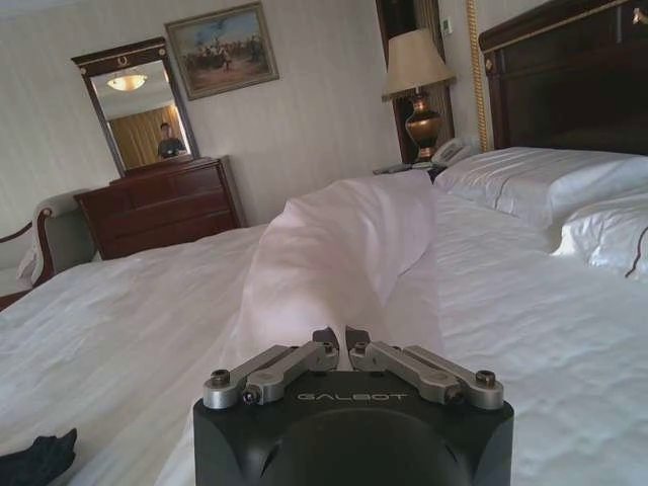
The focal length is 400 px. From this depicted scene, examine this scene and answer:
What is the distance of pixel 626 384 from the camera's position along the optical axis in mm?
529

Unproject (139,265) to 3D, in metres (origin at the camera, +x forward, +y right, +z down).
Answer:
(1.493, -0.680, 0.074)

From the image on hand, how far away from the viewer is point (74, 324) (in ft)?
3.479

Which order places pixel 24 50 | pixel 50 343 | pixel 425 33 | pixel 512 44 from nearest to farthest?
pixel 50 343
pixel 512 44
pixel 425 33
pixel 24 50

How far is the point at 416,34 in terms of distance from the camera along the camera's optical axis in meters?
2.141

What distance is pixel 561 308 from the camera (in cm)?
72.7

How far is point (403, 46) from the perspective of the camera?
7.103ft

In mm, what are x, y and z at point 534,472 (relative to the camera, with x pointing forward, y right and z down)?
(439, 240, 253)

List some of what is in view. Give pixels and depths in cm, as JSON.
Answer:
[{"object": "clothes", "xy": [35, 461], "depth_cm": 58.2}]

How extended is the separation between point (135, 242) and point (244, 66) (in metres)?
1.703

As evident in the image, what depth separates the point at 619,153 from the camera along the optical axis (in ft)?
4.143

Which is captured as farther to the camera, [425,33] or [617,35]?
[425,33]

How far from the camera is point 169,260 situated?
1473 millimetres

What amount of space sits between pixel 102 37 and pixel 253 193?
5.592ft

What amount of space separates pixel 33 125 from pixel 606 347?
13.170ft

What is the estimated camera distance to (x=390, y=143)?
3.606 meters

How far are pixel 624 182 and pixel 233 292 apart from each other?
3.610 ft

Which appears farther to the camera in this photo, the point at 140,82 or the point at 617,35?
the point at 140,82
